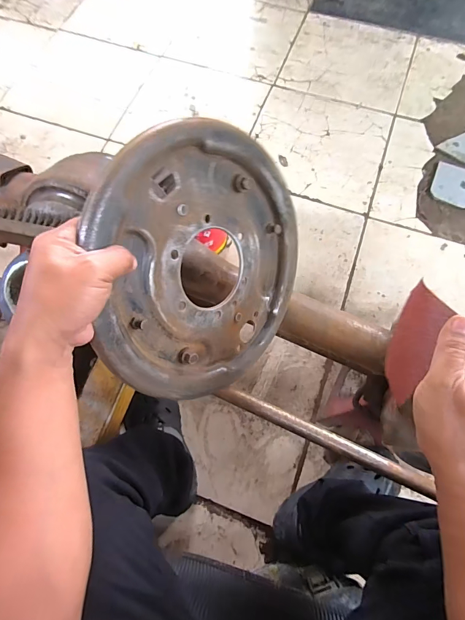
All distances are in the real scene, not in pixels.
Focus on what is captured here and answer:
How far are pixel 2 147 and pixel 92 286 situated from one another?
3.351 ft

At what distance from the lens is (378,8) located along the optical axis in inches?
46.70

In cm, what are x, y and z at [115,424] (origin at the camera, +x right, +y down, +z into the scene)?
(-21.7, 21.2, 65.2)

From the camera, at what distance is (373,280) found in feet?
2.92

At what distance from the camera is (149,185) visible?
0.33 meters

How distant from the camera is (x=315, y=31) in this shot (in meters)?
1.15

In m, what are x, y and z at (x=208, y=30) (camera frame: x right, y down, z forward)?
(-0.079, -0.933, 1.172)

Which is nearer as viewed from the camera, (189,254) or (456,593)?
(456,593)

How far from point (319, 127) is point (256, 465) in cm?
95.5

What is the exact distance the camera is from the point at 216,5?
47.74 inches

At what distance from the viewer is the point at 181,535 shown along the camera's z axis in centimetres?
68.7

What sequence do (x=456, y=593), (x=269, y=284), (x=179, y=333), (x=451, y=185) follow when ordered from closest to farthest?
(x=456, y=593) < (x=179, y=333) < (x=269, y=284) < (x=451, y=185)

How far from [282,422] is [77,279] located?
0.31 meters

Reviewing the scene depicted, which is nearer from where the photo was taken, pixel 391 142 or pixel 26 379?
pixel 26 379

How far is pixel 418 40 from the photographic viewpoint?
1144 mm

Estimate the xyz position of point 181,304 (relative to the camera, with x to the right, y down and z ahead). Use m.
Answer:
(-0.056, -0.006, 0.384)

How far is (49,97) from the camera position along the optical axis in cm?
110.4

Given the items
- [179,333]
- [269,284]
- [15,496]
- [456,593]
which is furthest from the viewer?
[269,284]

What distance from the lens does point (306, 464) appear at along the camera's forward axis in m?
0.75

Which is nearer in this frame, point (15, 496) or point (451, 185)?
point (15, 496)

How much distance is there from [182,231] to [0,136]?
1.01 meters

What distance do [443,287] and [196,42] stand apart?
1.08m

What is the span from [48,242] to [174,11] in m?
1.32
